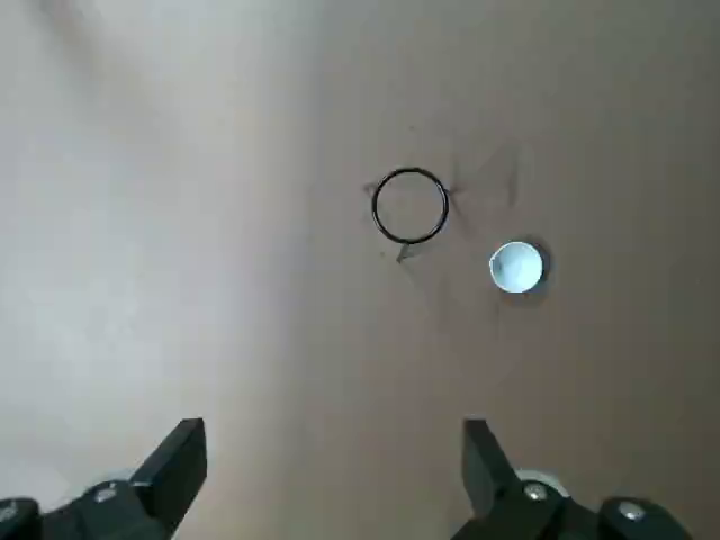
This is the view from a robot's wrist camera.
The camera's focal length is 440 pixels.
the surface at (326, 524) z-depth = 0.63 m.
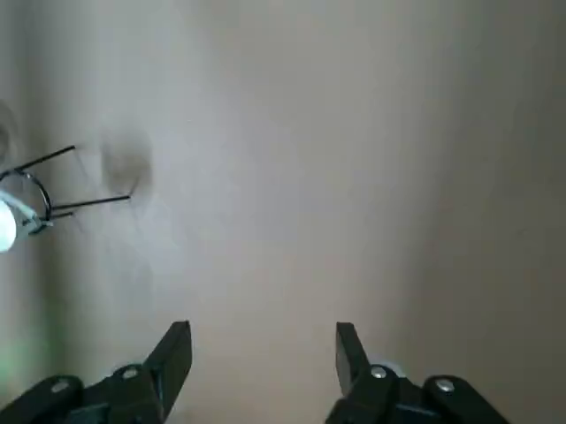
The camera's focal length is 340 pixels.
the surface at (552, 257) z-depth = 0.44 m.
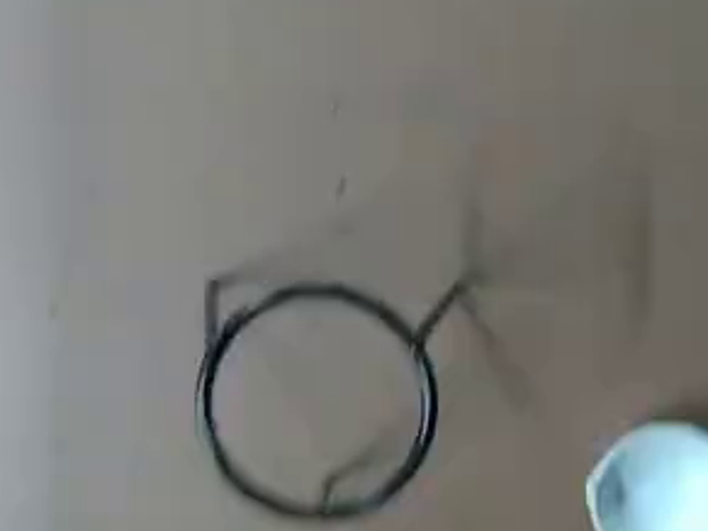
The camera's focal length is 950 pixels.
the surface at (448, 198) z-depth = 0.43 m.
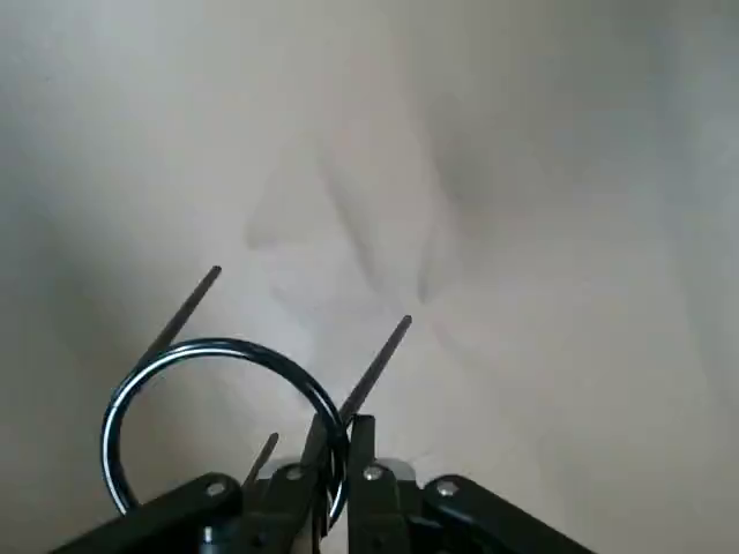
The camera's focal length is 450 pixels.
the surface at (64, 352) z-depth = 0.31 m.
